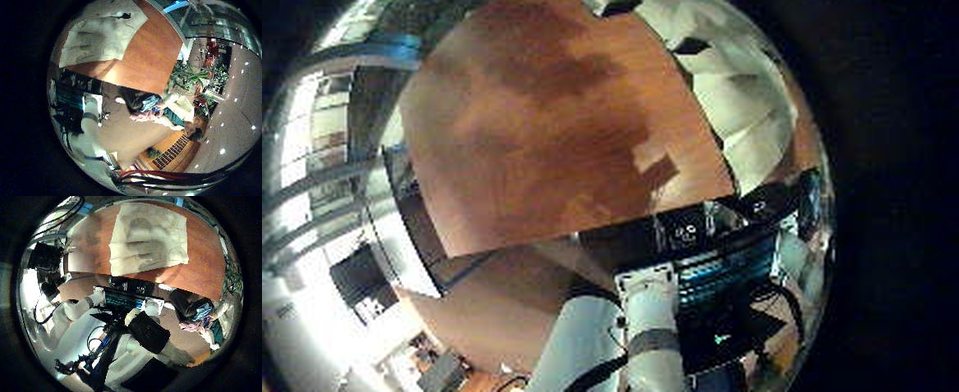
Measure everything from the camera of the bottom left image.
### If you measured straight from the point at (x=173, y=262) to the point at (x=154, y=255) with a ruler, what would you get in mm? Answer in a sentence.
I get 101 mm.

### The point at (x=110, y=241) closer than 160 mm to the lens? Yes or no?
no

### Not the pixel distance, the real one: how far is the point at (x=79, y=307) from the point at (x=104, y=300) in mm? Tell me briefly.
approx 230 mm

